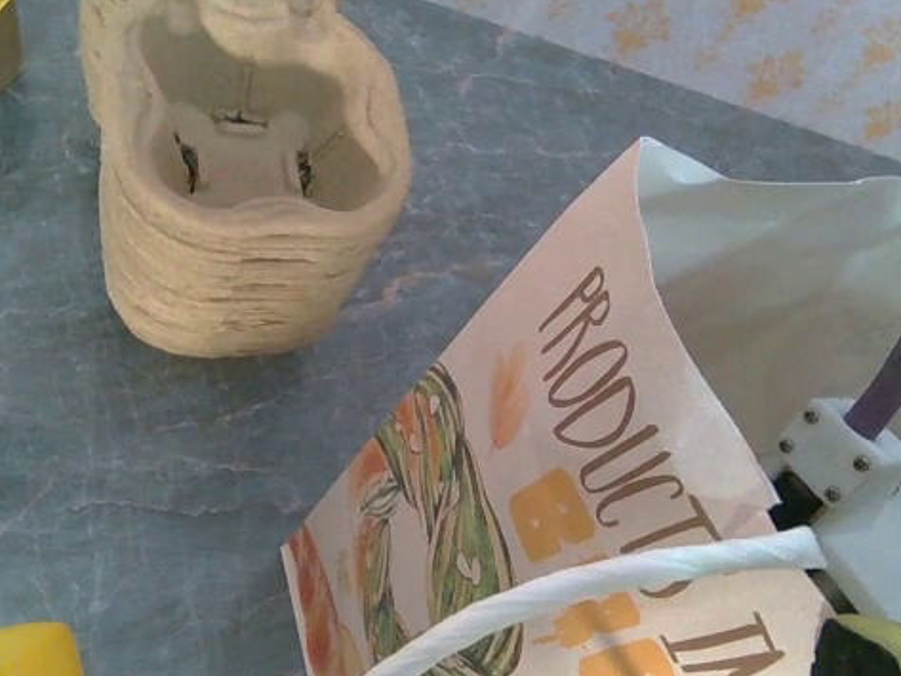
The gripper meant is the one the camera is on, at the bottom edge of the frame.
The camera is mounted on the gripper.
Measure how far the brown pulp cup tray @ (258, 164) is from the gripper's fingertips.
Looks like 10.0 inches.
